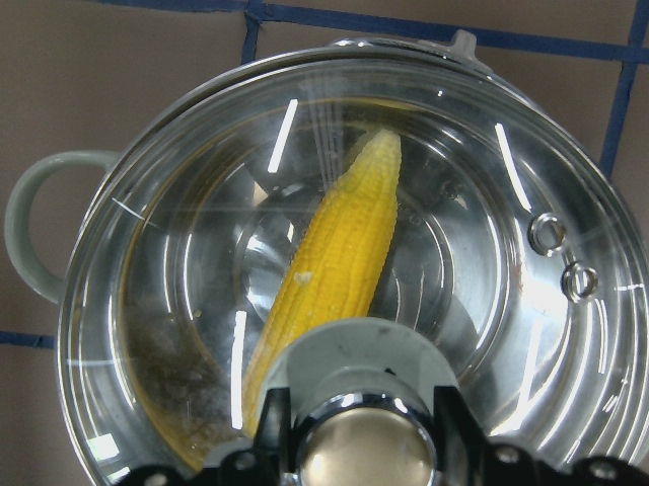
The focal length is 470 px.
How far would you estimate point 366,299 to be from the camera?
245 millimetres

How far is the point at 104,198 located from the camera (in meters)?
0.189

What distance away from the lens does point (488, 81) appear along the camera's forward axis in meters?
0.175

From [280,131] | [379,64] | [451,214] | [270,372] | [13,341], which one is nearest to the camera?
[270,372]

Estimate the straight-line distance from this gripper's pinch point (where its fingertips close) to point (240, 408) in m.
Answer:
0.119

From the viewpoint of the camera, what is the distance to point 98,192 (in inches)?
7.37

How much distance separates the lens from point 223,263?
0.261 m

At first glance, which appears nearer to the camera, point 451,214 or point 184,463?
point 184,463

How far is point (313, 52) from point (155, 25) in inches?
6.46

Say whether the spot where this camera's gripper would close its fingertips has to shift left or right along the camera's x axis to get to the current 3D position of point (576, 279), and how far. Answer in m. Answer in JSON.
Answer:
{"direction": "right", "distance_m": 0.094}

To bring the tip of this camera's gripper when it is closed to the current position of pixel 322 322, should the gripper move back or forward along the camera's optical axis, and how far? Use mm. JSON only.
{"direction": "forward", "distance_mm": 76}

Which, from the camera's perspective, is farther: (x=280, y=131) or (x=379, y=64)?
(x=280, y=131)

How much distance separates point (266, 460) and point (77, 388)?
12.6 cm

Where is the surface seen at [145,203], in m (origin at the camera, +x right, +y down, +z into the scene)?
(-0.077, -0.017, 0.202)

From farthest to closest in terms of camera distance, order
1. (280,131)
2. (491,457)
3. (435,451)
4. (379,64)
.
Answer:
(280,131), (379,64), (435,451), (491,457)

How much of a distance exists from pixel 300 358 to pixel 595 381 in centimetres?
13.4

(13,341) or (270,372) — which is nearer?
(270,372)

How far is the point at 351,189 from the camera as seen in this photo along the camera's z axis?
23.6 cm

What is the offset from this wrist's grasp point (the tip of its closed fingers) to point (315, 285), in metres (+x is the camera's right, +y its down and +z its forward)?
(-0.017, -0.037, 0.076)

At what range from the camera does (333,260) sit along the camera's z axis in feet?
0.771

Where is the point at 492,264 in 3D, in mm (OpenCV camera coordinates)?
(93, 12, 264)

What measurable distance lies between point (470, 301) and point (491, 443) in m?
0.169

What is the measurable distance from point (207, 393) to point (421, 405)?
14.7 cm

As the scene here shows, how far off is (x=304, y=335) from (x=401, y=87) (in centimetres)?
10.7

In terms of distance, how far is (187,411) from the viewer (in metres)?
0.236

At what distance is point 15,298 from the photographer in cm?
33.3

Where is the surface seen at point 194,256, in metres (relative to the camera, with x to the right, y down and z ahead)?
(-0.070, 0.007, 0.249)
